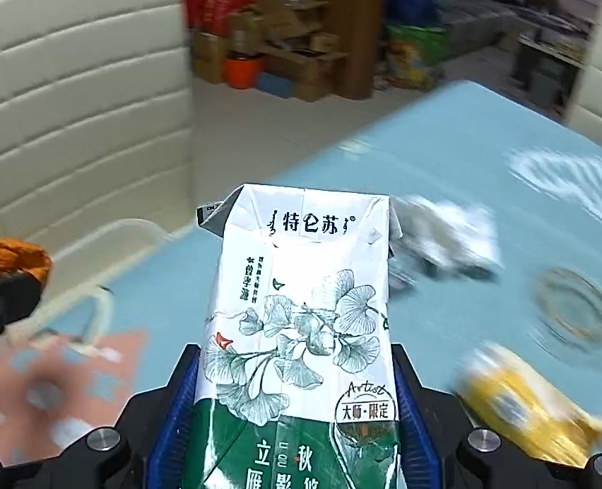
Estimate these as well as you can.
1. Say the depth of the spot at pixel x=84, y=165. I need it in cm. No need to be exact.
Seen from the camera, the spot at pixel x=84, y=165 lies at a depth of 55 centimetres.
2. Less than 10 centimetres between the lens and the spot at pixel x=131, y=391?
No.
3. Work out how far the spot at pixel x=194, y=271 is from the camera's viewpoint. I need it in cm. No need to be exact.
From the lens, the spot at pixel x=194, y=271 is about 25 centimetres away.
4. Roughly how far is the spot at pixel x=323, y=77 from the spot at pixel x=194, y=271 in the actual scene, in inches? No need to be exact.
Measured in 3D, the distance from the spot at pixel x=323, y=77 to the spot at pixel x=194, y=271 is 85 inches.
